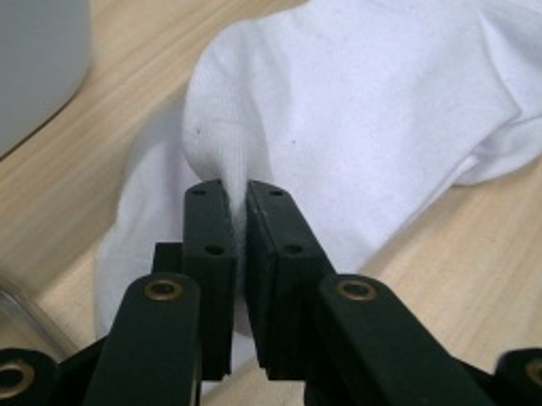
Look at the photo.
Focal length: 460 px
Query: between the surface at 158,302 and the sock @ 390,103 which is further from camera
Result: The sock @ 390,103
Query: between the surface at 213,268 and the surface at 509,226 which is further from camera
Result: The surface at 509,226
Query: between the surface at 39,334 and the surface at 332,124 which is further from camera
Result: The surface at 332,124
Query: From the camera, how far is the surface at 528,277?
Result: 16.4cm
